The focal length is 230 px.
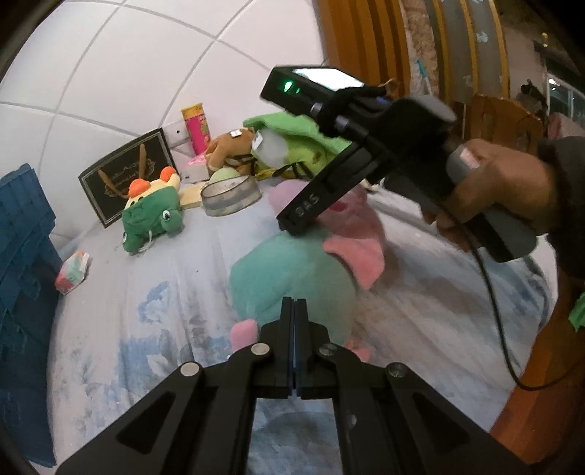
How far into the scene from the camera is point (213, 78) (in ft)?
1.86

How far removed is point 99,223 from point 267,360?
763 mm

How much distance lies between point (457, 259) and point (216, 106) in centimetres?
80.1

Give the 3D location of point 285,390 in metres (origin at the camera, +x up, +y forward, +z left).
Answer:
(-0.047, 0.064, 0.002)

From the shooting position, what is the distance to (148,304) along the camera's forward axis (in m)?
0.25

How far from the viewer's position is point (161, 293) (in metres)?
0.27

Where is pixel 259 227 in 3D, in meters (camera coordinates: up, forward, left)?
(0.030, 0.335, 0.049)

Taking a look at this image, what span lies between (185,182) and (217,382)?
0.61 m

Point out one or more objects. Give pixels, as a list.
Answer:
- pig plush (296, 278)

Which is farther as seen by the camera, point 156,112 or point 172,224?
point 156,112

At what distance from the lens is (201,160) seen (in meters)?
0.51

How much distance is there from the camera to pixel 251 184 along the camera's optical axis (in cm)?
38.1

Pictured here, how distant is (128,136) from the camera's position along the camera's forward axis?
1.700ft

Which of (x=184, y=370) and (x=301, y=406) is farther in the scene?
(x=301, y=406)

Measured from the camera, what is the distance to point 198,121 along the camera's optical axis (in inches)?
21.11

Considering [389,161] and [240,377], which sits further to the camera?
[389,161]

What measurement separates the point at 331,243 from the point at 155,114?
738mm

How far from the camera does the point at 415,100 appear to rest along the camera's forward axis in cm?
7.6
